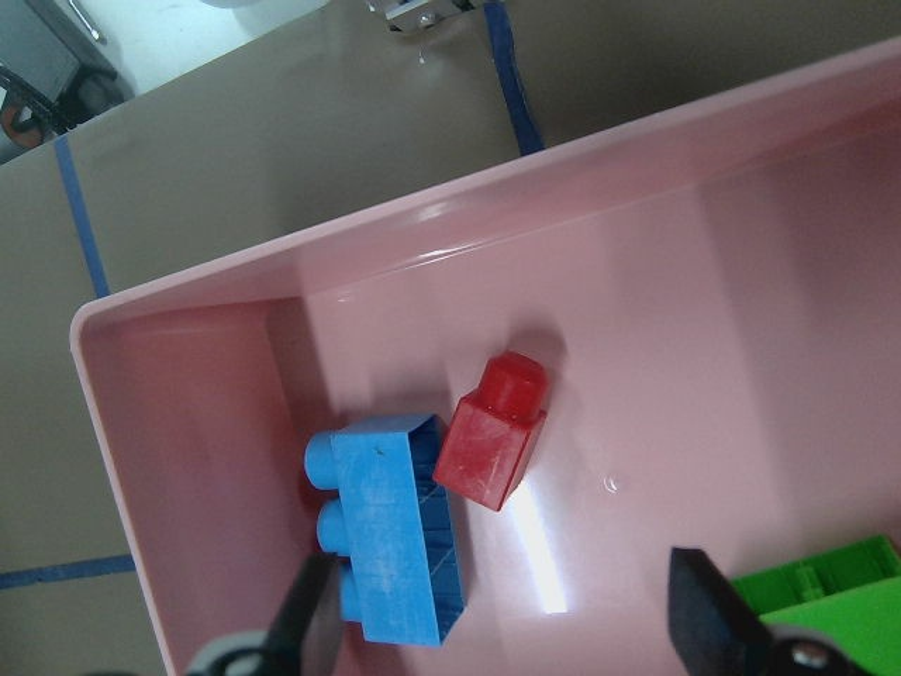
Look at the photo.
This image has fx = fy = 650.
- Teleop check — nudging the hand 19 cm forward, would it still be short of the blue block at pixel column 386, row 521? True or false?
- false
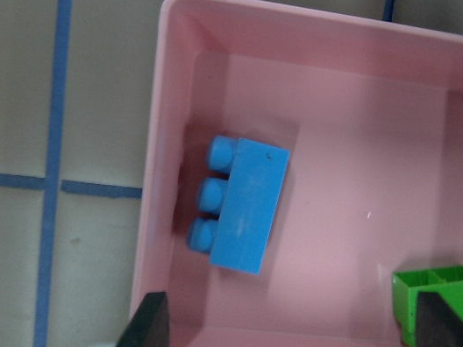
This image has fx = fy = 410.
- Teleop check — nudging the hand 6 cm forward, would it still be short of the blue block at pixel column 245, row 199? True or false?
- true
